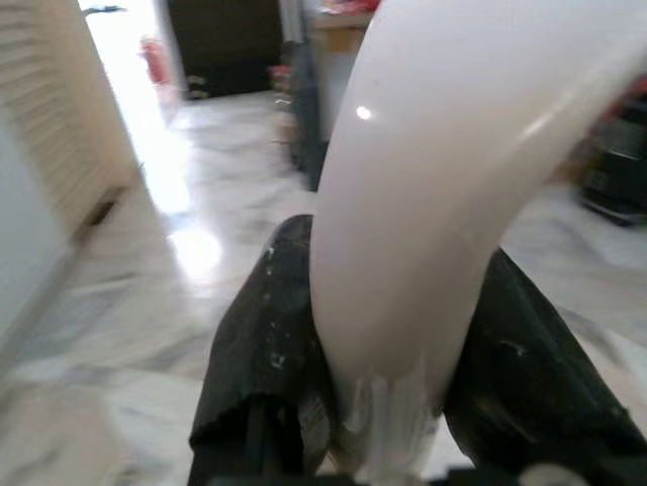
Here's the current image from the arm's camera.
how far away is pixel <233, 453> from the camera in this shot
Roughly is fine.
7 centimetres
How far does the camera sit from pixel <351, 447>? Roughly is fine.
7 centimetres
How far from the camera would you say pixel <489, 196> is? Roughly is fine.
7 centimetres
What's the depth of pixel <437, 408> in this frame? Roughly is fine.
7 centimetres
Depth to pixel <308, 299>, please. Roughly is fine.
7 centimetres
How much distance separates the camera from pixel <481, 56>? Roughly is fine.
6 centimetres
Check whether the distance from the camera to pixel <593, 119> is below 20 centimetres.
Yes
